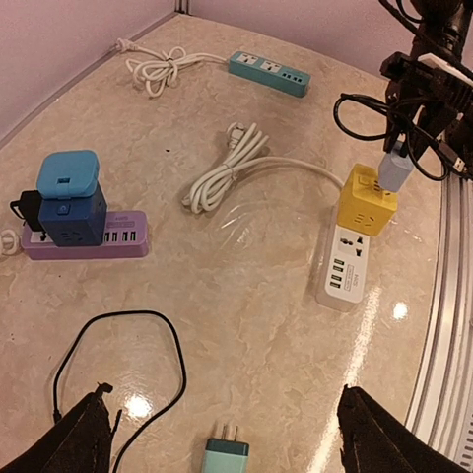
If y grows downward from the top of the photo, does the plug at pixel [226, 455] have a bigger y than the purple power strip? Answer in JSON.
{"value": "yes"}
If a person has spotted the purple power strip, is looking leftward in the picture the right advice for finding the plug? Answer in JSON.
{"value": "no"}
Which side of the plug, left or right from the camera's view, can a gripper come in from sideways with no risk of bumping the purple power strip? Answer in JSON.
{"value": "right"}
